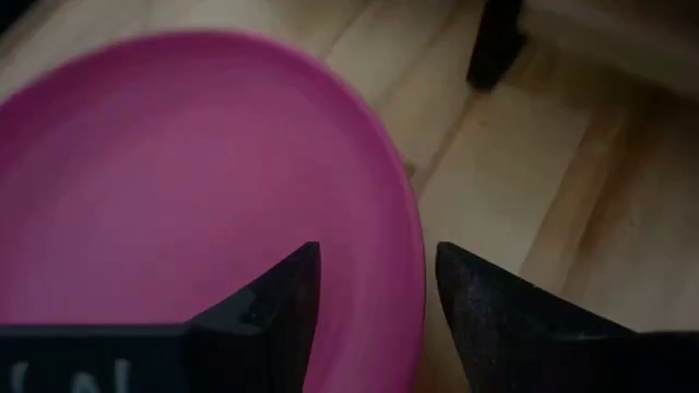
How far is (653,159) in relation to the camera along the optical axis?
13.1 centimetres

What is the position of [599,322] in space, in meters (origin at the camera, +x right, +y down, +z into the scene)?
(0.042, 0.021, 0.060)

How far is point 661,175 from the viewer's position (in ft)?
0.42

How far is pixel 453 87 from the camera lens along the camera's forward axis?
151mm

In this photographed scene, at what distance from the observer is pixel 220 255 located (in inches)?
5.22

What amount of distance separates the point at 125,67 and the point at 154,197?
60 mm

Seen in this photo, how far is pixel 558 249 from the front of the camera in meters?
0.12

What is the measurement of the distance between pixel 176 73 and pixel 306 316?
0.12 meters

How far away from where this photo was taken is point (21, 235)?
0.14 m

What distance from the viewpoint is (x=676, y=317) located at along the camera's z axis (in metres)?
0.11

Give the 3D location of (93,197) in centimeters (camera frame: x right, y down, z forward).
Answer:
(-10.8, -0.1, 14.6)

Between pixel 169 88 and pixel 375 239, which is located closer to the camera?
pixel 375 239

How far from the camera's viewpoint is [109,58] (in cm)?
15.1

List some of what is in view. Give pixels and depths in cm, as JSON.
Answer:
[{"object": "pink plate", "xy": [187, 186], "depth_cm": 14.3}]

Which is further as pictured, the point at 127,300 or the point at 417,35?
the point at 417,35

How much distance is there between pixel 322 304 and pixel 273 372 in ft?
0.20

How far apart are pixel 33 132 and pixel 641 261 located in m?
0.24
